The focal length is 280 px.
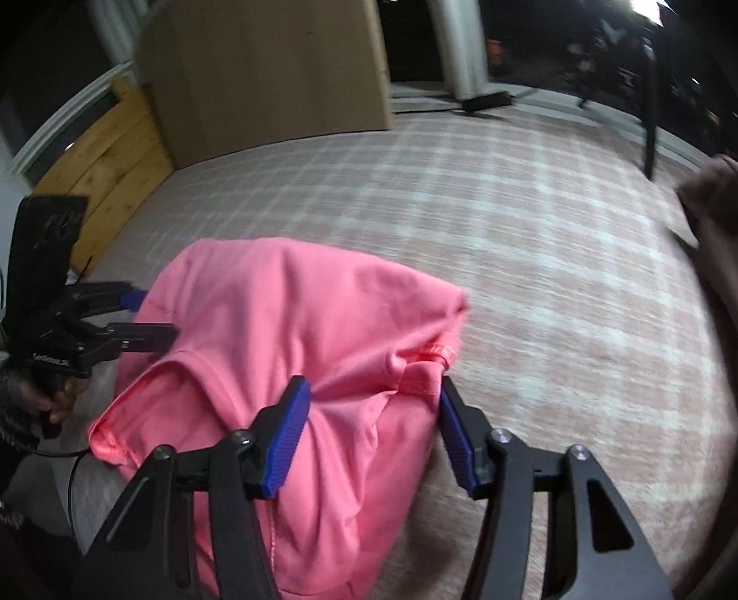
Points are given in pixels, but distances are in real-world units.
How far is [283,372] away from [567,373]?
0.150 meters

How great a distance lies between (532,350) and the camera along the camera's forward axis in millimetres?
137

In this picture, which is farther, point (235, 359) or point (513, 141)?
point (513, 141)

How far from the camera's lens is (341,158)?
0.998 feet

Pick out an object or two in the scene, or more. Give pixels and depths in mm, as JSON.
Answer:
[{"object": "wooden headboard", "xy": [272, 74], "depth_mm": 289}]

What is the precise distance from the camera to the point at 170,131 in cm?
43.3

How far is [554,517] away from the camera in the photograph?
5.2cm

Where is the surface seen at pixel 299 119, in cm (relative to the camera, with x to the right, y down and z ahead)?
(-9.9, -27.5, 33.8)

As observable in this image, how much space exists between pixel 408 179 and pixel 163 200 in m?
0.512

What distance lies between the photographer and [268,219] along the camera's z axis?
26.5 centimetres

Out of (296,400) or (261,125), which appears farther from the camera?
(261,125)

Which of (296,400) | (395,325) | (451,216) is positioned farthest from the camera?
(451,216)

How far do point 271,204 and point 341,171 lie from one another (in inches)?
3.26

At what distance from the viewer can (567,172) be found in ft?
0.680

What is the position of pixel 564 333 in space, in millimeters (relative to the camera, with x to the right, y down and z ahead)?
(114, 14, 136)

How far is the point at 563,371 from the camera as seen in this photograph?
0.125 metres

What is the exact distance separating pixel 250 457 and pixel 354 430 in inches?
2.01

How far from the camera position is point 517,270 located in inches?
6.54
